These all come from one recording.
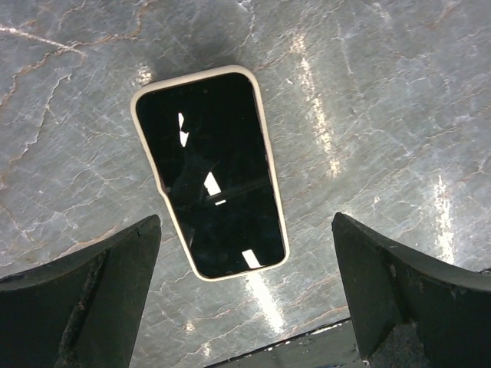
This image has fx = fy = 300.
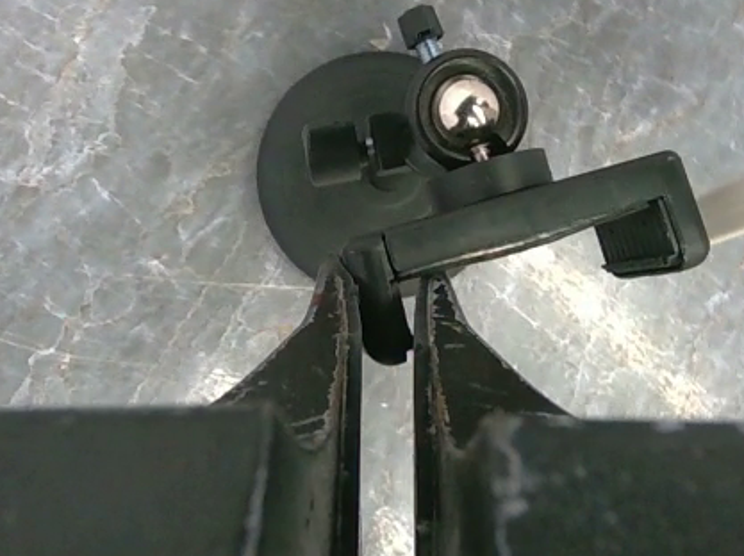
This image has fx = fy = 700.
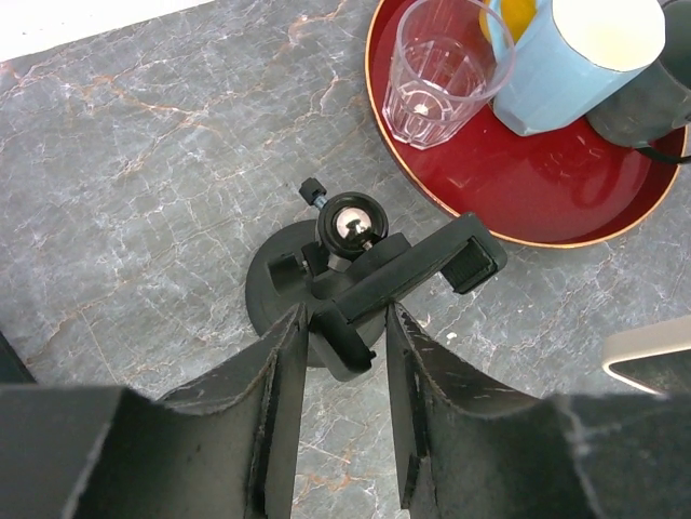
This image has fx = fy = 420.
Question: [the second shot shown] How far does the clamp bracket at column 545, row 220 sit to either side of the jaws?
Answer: 29 mm right.

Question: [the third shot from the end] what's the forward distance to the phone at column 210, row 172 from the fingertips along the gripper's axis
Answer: Roughly 49 mm.

